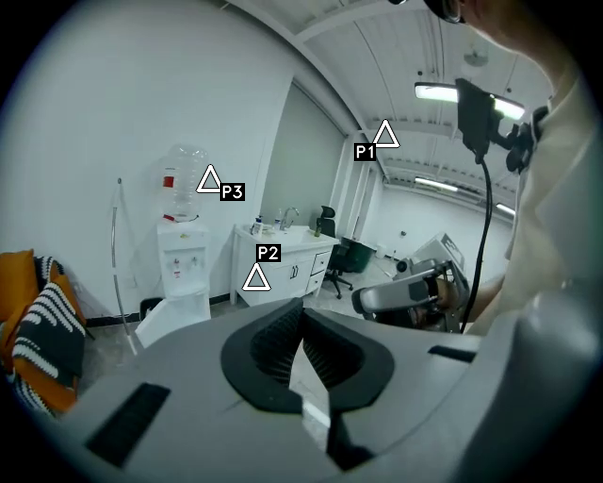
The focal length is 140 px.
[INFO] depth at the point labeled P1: 2.29m
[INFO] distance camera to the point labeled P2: 1.03m
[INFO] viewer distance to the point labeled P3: 0.91m
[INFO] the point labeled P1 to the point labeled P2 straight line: 3.45m
